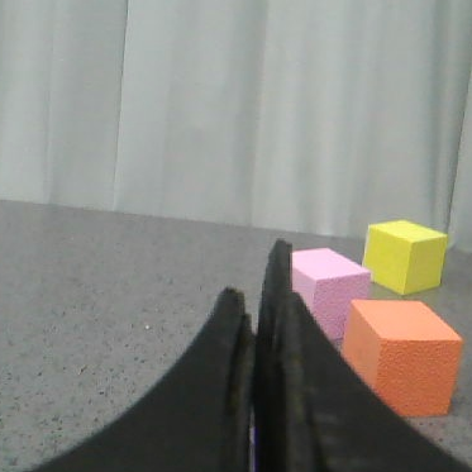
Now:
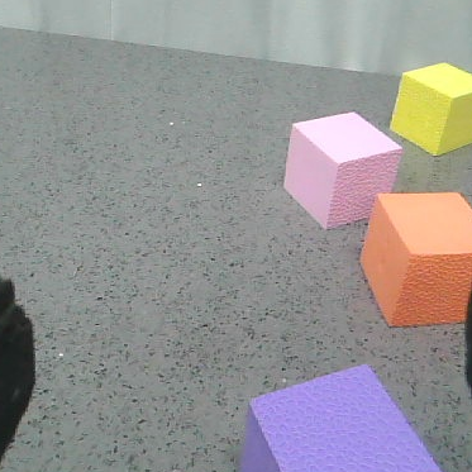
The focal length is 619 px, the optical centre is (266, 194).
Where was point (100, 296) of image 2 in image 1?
[102, 391]
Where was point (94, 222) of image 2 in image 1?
[96, 336]
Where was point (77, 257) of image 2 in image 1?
[81, 362]
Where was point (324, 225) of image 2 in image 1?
hidden
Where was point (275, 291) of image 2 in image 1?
hidden
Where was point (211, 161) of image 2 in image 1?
[202, 295]
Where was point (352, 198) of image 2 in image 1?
[329, 315]
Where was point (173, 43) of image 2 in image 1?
[167, 213]
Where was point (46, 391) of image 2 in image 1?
hidden
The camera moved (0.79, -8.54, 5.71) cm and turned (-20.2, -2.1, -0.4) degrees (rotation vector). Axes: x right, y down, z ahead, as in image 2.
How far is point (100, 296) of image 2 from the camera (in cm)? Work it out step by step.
In image 1: (102, 391)
Lens distortion: small
Corrected for the turn = (102, 391) rotated by (20.2, 2.1, 0.4) degrees = (133, 165)
Shift in y = 165 - 296 = -131 px
Pixels from centre = 165 - 194 = -29 px
Depth = (focal length * move down - pixels from centre * move ahead) / shift = (619 * (-8.54) - (-29) * 5.71) / (-131) = (-5286.26 - (-165.59)) / (-131) = -5120.67 / (-131) = 39.1 cm
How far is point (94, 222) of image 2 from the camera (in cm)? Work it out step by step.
In image 1: (96, 336)
Lens distortion: small
Corrected for the turn = (96, 336) rotated by (20.2, 2.1, 0.4) degrees = (123, 114)
Shift in y = 114 - 222 = -108 px
Pixels from centre = 114 - 194 = -80 px
Depth = (focal length * move down - pixels from centre * move ahead) / shift = (619 * (-8.54) - (-80) * 5.71) / (-108) = (-5286.26 - (-456.8)) / (-108) = -4829.46 / (-108) = 44.7 cm
